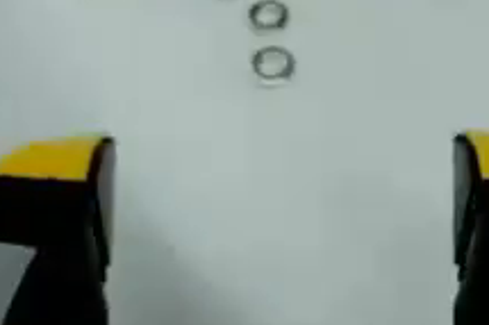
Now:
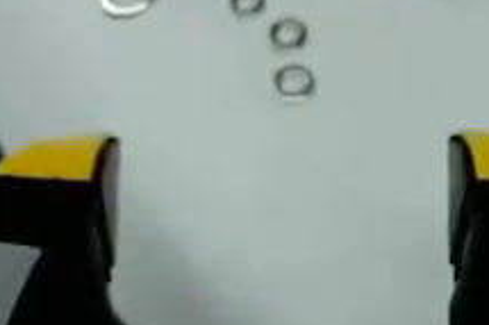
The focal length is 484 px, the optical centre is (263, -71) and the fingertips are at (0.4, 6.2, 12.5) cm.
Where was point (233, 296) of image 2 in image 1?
[219, 288]
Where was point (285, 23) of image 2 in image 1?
[266, 4]
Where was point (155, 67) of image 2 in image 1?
[133, 46]
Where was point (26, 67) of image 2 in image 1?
[1, 44]
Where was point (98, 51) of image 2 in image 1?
[75, 27]
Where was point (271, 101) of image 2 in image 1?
[249, 83]
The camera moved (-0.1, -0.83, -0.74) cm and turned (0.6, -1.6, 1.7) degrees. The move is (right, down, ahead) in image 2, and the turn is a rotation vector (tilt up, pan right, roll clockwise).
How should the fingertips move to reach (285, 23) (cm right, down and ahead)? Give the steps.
In image 1: (266, 4)
Lens distortion: too large to triangulate
Depth ≈ 23.4 cm
Right of the camera = (x - centre x) × depth / focal length = (285 - 263) × 23.4 / 484 = 1.1 cm
Down from the camera = (y - centre y) × depth / focal length = (23 - (-71)) × 23.4 / 484 = 4.5 cm
From the fingertips = (right, down, depth) - fingertips = (1.1, 4.5, 23.4) - (0.4, 6.2, 12.5) = (0.7, -1.7, 10.9) cm
Would closing now pinch that exact spot? no
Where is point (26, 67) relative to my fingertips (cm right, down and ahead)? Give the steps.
In image 1: (1, 44)
Lens distortion: too large to triangulate
Depth ≈ 23.6 cm
Right of the camera ≈ -13.1 cm
Down from the camera ≈ 7.6 cm
From the fingertips = (right, down, depth) - fingertips = (-13.1, 7.6, 23.6) - (0.4, 6.2, 12.5) = (-13.5, 1.4, 11.1) cm
Would closing now pinch that exact spot? no
